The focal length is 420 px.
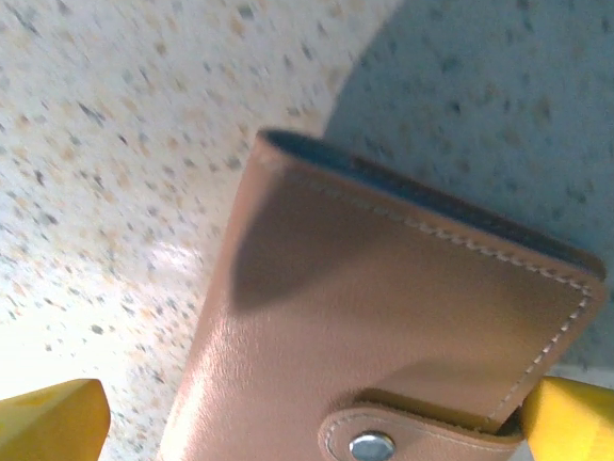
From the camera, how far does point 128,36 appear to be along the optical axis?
9.3 centimetres

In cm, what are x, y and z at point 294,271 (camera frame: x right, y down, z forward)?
(-0.2, 0.8, 8.0)

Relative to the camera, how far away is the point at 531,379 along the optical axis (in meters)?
0.08

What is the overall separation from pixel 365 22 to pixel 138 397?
0.13m

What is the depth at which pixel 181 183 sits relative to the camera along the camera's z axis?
0.10 m

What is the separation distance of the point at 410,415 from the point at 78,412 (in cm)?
6.9

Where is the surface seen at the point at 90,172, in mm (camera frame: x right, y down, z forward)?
(-56, -15, 108)

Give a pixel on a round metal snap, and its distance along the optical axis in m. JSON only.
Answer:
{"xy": [372, 448], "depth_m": 0.090}

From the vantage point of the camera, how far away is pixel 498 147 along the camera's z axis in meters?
0.09

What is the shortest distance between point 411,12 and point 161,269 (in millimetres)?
87

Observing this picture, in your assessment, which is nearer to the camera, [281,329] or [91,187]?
[281,329]

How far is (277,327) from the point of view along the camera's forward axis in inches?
3.34

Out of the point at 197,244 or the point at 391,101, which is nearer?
the point at 391,101

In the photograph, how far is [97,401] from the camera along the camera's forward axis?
0.291 ft

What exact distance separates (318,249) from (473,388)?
0.146 feet

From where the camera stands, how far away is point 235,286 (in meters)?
0.08

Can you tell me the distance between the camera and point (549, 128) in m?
0.08
